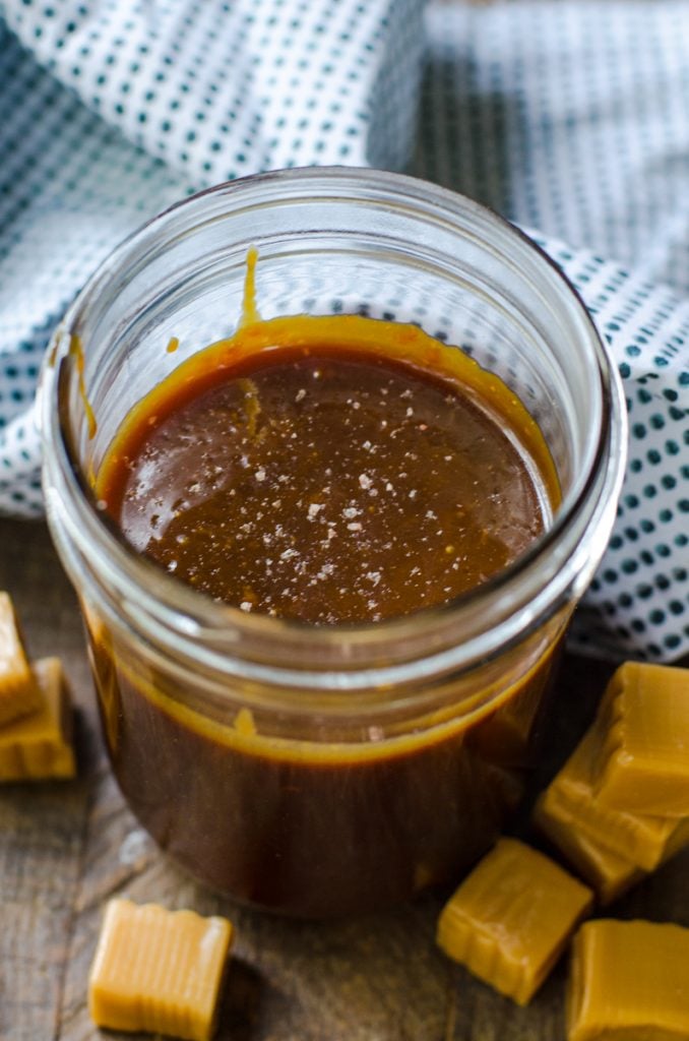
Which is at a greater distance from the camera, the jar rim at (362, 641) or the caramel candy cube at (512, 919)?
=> The caramel candy cube
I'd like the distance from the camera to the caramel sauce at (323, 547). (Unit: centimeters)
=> About 33.1 centimeters
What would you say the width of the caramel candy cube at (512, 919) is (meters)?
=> About 0.021 meters
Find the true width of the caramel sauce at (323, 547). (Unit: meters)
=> About 0.067 meters
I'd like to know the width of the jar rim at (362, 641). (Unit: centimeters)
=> About 7.4 centimeters
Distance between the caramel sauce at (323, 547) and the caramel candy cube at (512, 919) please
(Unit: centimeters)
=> About 6.7 centimeters
